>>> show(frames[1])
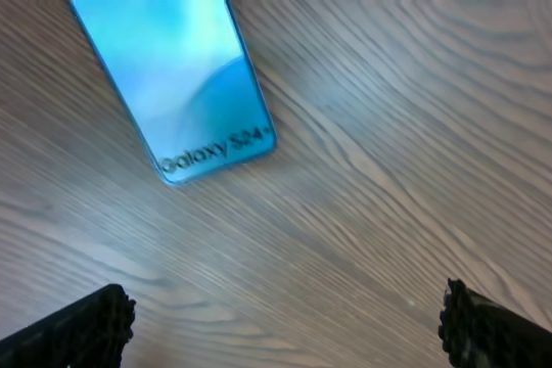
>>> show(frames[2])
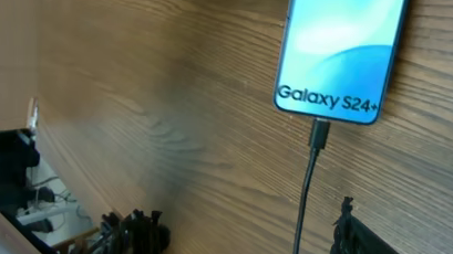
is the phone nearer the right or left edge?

Right.

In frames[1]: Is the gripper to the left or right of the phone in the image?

Right.

